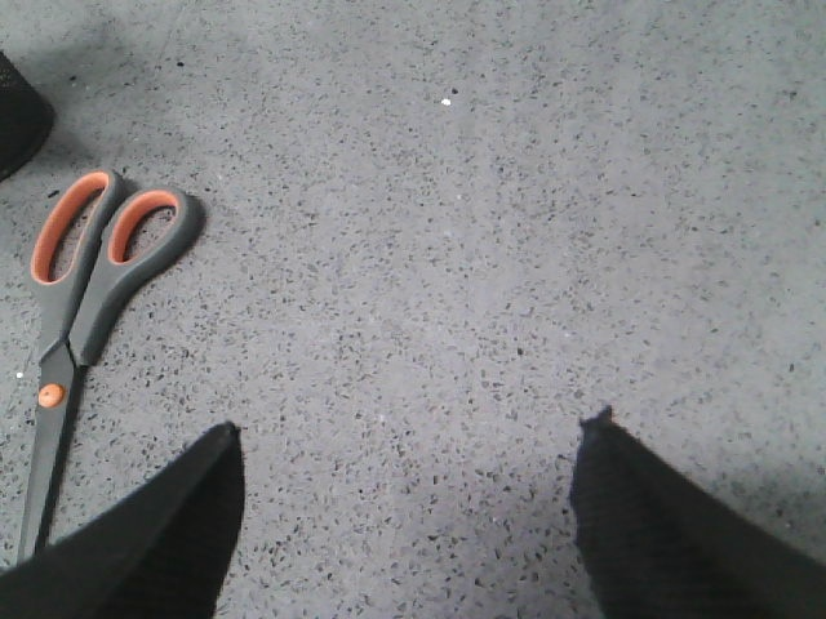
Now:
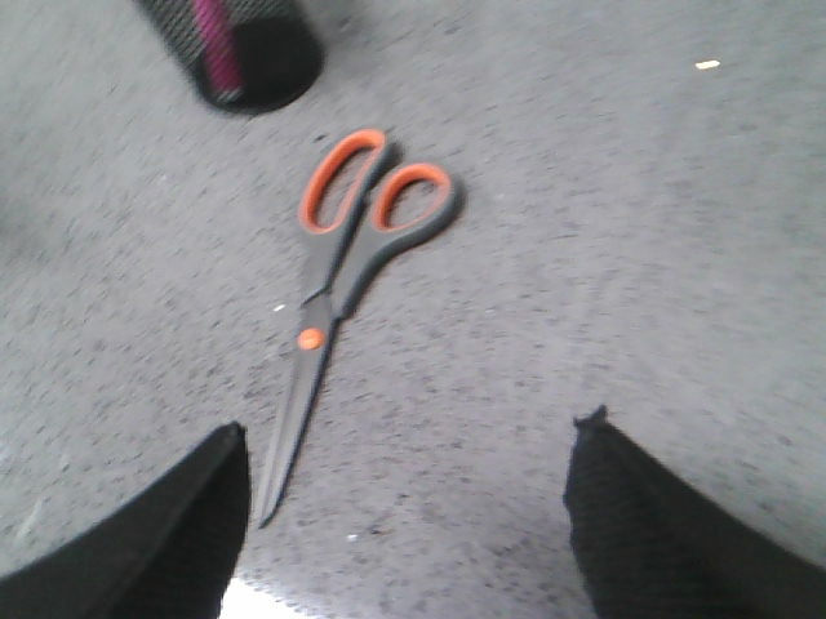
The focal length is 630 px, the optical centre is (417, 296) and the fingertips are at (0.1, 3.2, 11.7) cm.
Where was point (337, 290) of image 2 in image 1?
[76, 337]
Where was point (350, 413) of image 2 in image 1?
[105, 460]
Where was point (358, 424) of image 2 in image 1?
[114, 470]
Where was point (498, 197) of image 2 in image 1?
[238, 206]
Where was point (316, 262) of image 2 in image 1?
[52, 315]
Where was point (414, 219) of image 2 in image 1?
[151, 245]
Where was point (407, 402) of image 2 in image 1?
[164, 431]
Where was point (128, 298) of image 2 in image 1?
out of view
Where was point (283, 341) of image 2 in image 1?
[26, 407]
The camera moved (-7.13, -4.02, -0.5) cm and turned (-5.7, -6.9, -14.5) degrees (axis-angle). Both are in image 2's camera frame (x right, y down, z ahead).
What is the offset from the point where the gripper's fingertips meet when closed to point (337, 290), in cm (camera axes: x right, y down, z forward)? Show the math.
Same point in image 1: (76, 337)
Lens distortion: small
Corrected for the turn = (76, 337) rotated by (5.7, 6.9, 14.5) degrees = (175, 201)
Disparity in x = 175 - 337 = -162 px
Pixels from centre = 175 - 417 = -242 px
Depth = (focal length * move right - pixels from centre * move ahead) / disparity = (630 * (-7.13) - (-242) * (-0.5)) / (-162) = (-4491.9 - 121) / (-162) = -4612.9 / (-162) = 28.5 cm
Right of the camera = (x - centre x) * depth / focal length = (337 - 417) * 28.5 / 630 = -3.6 cm
Down from the camera = (y - centre y) * depth / focal length = (290 - 296) * 28.5 / 630 = -0.3 cm
From the fingertips = (right, down, depth) - fingertips = (-3.6, -0.3, 28.5) - (0.1, 3.2, 11.7) = (-3.7, -3.5, 16.8) cm
If I closed now, would that point be between the fingertips? no
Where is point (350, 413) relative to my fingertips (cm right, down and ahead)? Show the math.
Same point in image 1: (105, 460)
Lens distortion: small
Corrected for the turn = (105, 460) rotated by (5.7, 6.9, 14.5) degrees = (177, 320)
Disparity in x = 177 - 350 = -173 px
Pixels from centre = 177 - 417 = -240 px
Depth = (focal length * move right - pixels from centre * move ahead) / disparity = (630 * (-7.13) - (-240) * (-0.5)) / (-173) = (-4491.9 - 120) / (-173) = -4611.9 / (-173) = 26.7 cm
Right of the camera = (x - centre x) * depth / focal length = (350 - 417) * 26.7 / 630 = -2.8 cm
Down from the camera = (y - centre y) * depth / focal length = (413 - 296) * 26.7 / 630 = 5.0 cm
From the fingertips = (right, down, depth) - fingertips = (-2.8, 5.0, 26.7) - (0.1, 3.2, 11.7) = (-2.9, 1.8, 15.0) cm
If I closed now, would that point be between the fingertips? no
